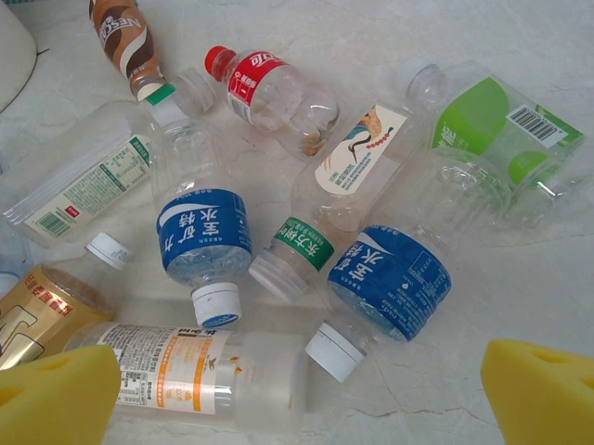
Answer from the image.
<question>If a vertical crop line were drawn between the blue-labelled bottle at (390, 278) and the orange-and-white-labelled bottle at (176, 371), which side, right or left, should you keep to retain the blue-labelled bottle at (390, 278)?</question>
<answer>right</answer>
<question>Someone says the blue-labelled bottle at (390, 278) is farther from the camera than the red-labelled bottle at (269, 88). Are they right?</question>
<answer>no</answer>
<question>If a box is put right beside the red-labelled bottle at (269, 88) on its right-hand side in the picture, is it horizontally closer to the orange-and-white-labelled bottle at (176, 371) than the red-labelled bottle at (269, 88) is?</question>
<answer>no</answer>
<question>If someone looked at this image through the back of the sheet, on which side of the red-labelled bottle at (269, 88) would they see the blue-labelled bottle at (390, 278), right or left?</question>
<answer>left</answer>
<question>If the photo is rotated 90 degrees clockwise, which ends up farther left: the red-labelled bottle at (269, 88) or the orange-and-white-labelled bottle at (176, 371)?</question>
<answer>the orange-and-white-labelled bottle</answer>
